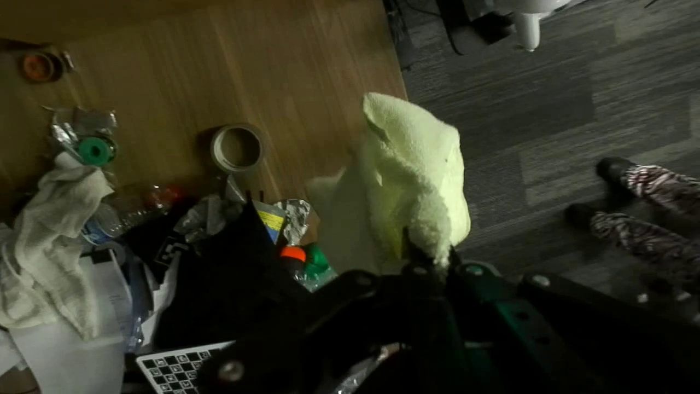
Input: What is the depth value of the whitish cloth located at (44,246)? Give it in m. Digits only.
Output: 0.680
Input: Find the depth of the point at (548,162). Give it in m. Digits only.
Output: 1.602
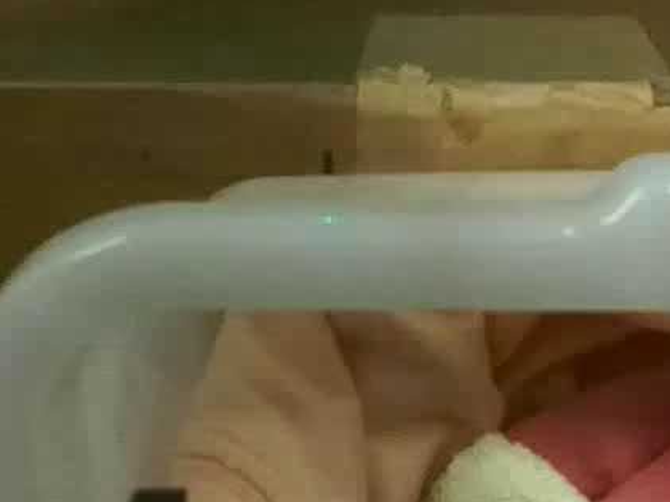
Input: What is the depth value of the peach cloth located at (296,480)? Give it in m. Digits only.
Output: 0.209
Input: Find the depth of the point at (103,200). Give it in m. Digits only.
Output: 0.258
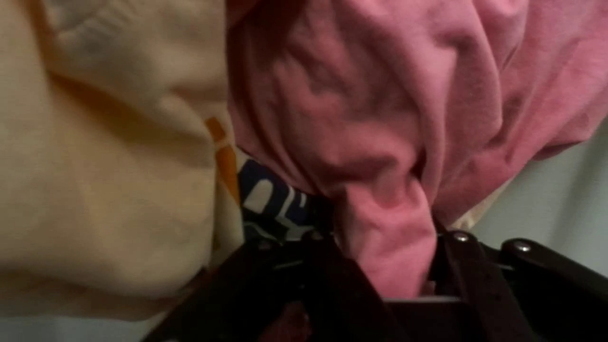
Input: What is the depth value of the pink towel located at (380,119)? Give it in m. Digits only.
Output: 0.124
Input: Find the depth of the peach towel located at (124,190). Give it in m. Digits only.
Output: 0.091
